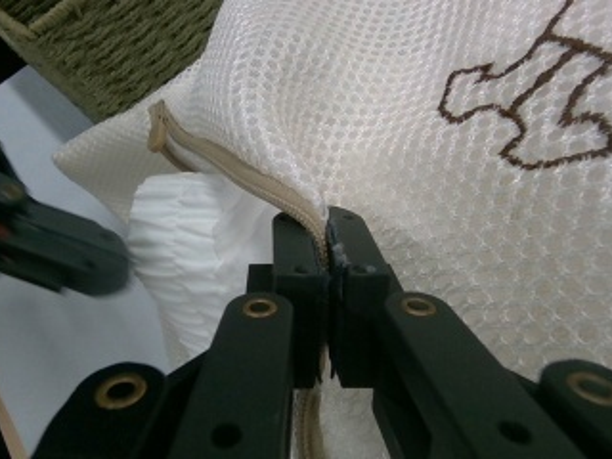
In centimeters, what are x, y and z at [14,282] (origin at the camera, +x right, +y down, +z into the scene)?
(-22.2, 4.0, 30.5)

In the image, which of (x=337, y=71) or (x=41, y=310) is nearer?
(x=337, y=71)

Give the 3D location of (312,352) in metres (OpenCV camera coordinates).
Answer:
(0.001, 0.024, 0.081)

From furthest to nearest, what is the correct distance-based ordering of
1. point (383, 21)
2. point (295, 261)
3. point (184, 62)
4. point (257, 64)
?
point (184, 62) > point (383, 21) > point (257, 64) > point (295, 261)

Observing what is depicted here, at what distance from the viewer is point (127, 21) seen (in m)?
0.264

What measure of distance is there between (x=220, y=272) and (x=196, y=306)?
0.058 feet

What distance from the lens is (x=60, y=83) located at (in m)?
0.300

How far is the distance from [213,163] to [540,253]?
0.094 meters

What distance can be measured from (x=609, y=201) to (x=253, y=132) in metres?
0.090

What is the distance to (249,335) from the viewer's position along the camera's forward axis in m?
0.065

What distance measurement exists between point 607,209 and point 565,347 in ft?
0.109

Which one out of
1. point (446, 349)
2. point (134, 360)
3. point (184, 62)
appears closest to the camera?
point (446, 349)

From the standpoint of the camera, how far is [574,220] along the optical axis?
95 mm

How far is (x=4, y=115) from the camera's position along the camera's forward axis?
1.352 feet

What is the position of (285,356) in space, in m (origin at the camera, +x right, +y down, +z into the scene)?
(-0.003, 0.019, 0.061)

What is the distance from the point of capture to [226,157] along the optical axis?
124 mm

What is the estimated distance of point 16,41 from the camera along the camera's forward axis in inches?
11.05

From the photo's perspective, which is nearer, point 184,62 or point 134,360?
point 134,360

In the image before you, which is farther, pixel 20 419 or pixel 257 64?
pixel 20 419

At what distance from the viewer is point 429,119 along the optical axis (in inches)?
5.71

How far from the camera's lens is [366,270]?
82 millimetres

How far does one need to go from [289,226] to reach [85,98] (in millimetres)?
243

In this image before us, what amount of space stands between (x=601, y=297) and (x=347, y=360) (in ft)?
0.184
